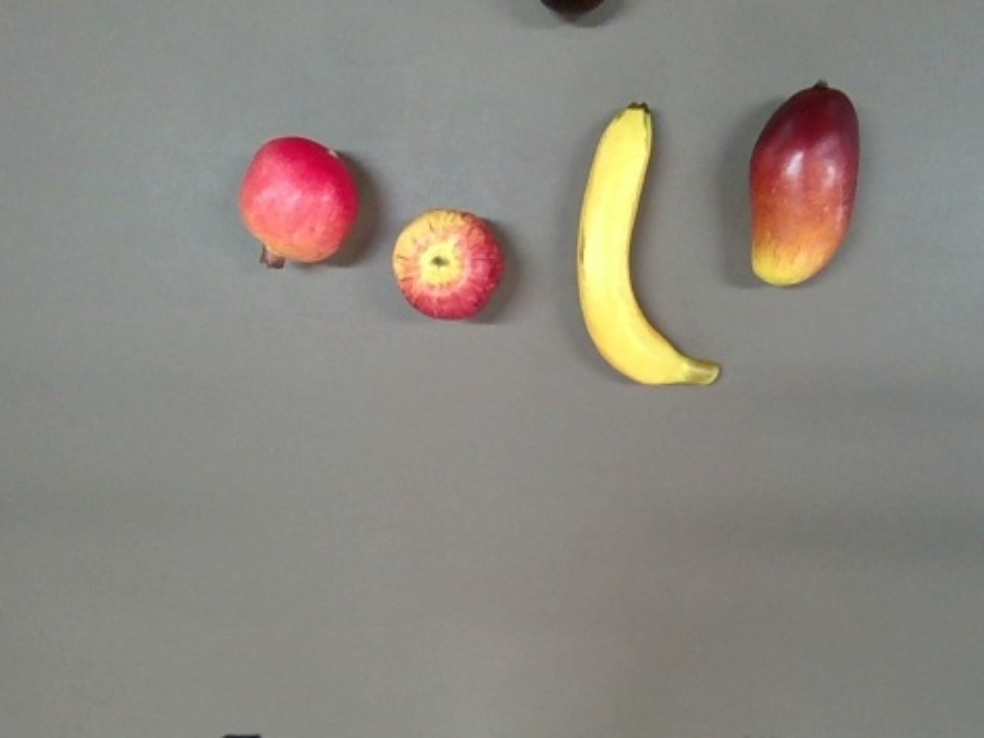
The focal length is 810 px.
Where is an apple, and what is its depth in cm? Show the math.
Position in the image: (447, 253)
Edges: (392, 263), (503, 263)
Size in the image = 503 − 392 = 111 px
Physical size ≈ 7.2 cm
Distance = focal length × physical size ÷ size in the image = 810 × 7.2 ÷ 111 = 52.5 cm
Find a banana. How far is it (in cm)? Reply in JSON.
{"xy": [641, 353], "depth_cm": 56.1}
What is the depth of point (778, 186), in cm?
50.2
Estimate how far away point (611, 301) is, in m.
0.547
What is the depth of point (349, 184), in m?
0.540
